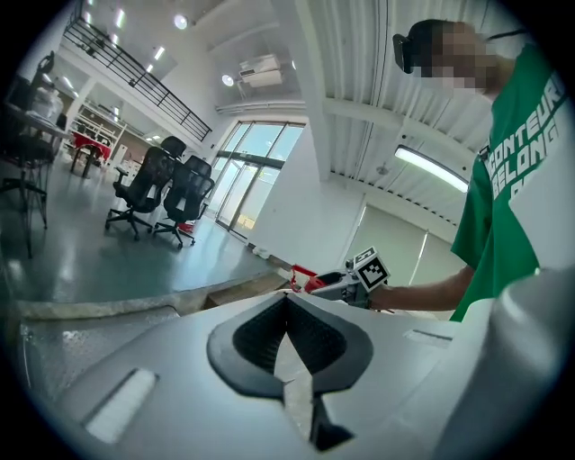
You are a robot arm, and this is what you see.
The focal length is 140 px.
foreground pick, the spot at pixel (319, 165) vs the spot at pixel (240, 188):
the spot at pixel (319, 165)
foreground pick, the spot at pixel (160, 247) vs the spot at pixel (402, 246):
the spot at pixel (160, 247)
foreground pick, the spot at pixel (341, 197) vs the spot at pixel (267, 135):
the spot at pixel (341, 197)
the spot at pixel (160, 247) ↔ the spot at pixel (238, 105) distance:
20.3 ft
